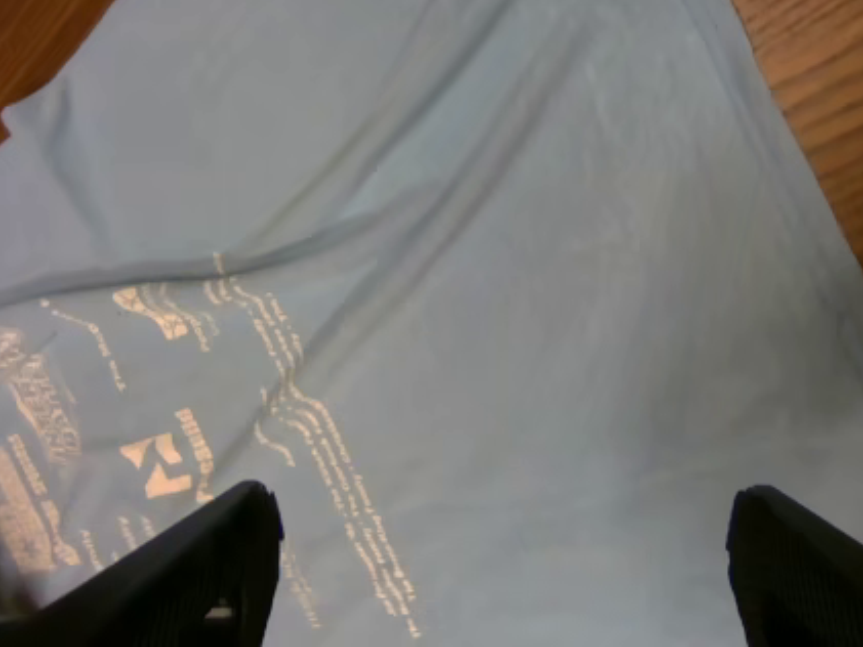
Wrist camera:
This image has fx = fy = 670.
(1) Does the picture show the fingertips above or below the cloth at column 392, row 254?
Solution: The fingertips appear below the cloth at column 392, row 254 in the picture.
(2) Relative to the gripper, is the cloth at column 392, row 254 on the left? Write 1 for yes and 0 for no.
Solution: 1
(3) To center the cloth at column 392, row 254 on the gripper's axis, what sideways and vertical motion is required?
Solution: It's 5.1 centimeters left and 4.6 centimeters down.
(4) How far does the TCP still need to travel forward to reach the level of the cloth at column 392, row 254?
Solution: Around 20.8 centimeters forward.
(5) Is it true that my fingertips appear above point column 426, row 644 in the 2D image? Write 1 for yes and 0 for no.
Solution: 1.
